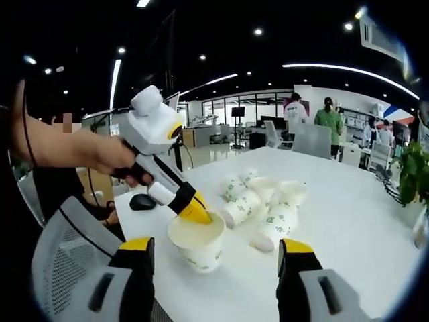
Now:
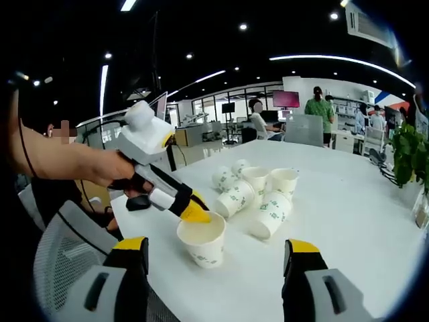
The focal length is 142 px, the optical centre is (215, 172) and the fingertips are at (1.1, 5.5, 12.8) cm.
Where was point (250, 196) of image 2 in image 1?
[256, 207]
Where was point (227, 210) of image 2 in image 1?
[233, 220]
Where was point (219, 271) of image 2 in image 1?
[218, 279]
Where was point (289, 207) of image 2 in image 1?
[295, 221]
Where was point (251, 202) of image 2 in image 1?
[257, 213]
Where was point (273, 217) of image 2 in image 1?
[278, 231]
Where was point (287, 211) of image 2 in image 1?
[293, 225]
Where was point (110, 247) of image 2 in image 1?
[114, 247]
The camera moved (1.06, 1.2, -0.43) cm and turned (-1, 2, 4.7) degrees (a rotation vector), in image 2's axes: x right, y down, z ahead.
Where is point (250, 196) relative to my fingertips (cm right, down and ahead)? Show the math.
In image 1: (256, 207)
Lens distortion: small
With the camera's turn undone = (256, 207) rotated by (1, -2, -4.7) degrees = (253, 201)
Shift in y = 201 - 196 = 5 px, too small to triangulate
Estimated depth ~ 32.9 cm
Right of the camera ~ 8.4 cm
Down from the camera ~ 6.0 cm
From the fingertips = (right, down, depth) - fingertips = (8.4, 6.0, 32.9) - (1.1, 5.5, 12.8) = (7.3, 0.5, 20.1) cm
Is that point where the fingertips would close? no
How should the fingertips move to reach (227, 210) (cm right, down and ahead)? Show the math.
In image 1: (233, 220)
Lens distortion: small
With the camera's turn undone = (233, 220) rotated by (1, -2, -4.7) degrees = (232, 216)
Shift in y = 216 - 210 = 6 px, too small to triangulate
Estimated depth ~ 30.1 cm
Right of the camera ~ 2.7 cm
Down from the camera ~ 8.5 cm
From the fingertips = (right, down, depth) - fingertips = (2.7, 8.5, 30.1) - (1.1, 5.5, 12.8) = (1.6, 3.0, 17.3) cm
Is that point where the fingertips would close? no
